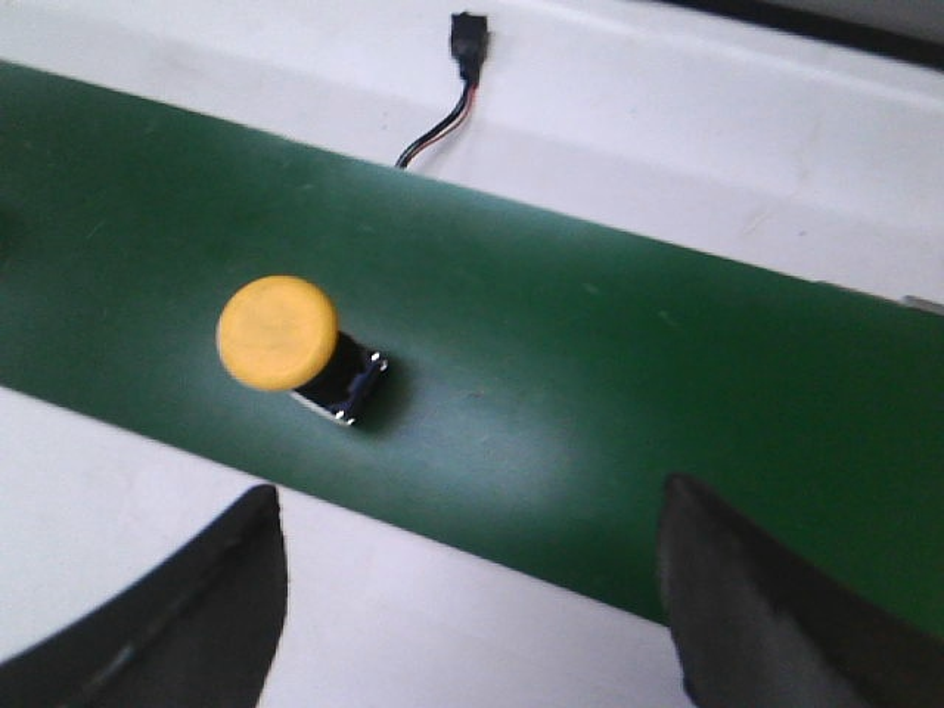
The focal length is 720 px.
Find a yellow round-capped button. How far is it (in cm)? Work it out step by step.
Location: (276, 331)
Opposite edges: (217, 333), (337, 333)
Size in pixels = 337 - 217 = 120 px
Real size ≈ 3.6 cm
Distance = focal length * real size / size in pixels = 720 * 3.6 / 120 = 21.6 cm
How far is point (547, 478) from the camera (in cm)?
28.1
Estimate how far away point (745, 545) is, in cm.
8.9
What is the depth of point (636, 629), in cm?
32.9
